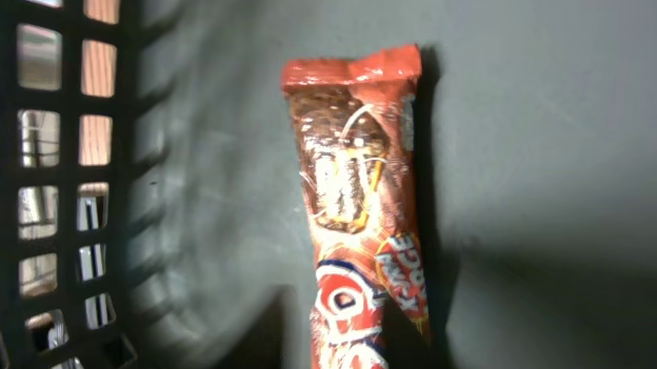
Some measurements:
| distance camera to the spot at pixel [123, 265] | 19.2 cm |
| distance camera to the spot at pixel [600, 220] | 10.1 cm |
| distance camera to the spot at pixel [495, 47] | 11.2 cm |
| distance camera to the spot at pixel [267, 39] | 14.6 cm |
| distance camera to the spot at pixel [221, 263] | 16.8 cm |
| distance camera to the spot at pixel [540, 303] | 10.9 cm |
